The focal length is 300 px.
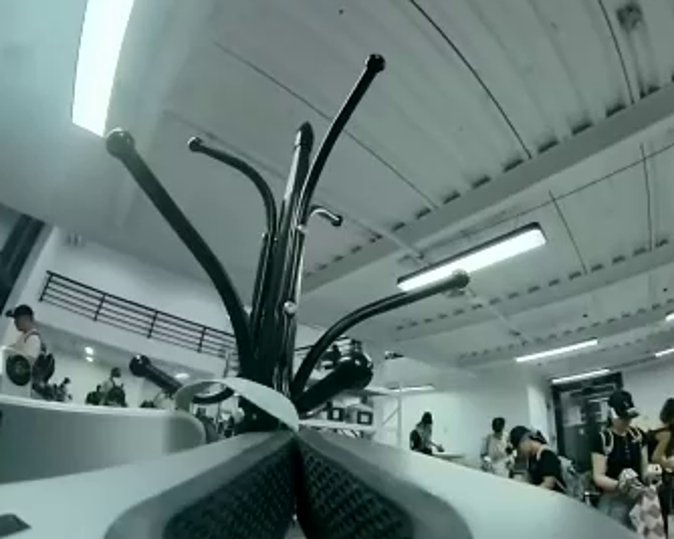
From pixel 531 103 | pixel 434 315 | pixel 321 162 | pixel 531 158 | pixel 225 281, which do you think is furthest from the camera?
pixel 434 315

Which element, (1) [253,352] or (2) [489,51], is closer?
(1) [253,352]

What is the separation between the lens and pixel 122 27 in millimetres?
807

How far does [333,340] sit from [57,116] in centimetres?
253.6

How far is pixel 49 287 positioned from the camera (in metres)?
4.065

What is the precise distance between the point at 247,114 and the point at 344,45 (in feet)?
2.213

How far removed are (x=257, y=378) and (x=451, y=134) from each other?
1.868 meters

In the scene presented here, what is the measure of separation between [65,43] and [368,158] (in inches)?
77.10

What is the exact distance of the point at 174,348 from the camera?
4.696 m

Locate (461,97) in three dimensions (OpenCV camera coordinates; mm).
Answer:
(682, -915, 1496)

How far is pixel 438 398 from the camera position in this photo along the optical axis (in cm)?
489.7

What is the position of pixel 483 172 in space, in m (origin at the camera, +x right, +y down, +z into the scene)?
(0.976, -0.638, 1.922)

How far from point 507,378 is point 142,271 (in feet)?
21.098

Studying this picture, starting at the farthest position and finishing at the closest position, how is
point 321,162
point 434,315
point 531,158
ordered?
point 434,315, point 531,158, point 321,162

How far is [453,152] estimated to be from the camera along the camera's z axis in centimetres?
181.1

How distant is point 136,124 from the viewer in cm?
143.8

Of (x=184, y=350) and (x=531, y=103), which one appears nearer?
(x=531, y=103)

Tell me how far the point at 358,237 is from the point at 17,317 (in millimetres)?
3577

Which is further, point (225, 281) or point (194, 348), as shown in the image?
point (194, 348)

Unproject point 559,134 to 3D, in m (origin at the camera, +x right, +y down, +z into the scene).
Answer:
(1.357, -0.808, 1.586)

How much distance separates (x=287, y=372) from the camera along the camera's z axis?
9.77 inches

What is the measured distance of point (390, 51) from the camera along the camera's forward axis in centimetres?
131.5

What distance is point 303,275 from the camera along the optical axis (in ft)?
10.756
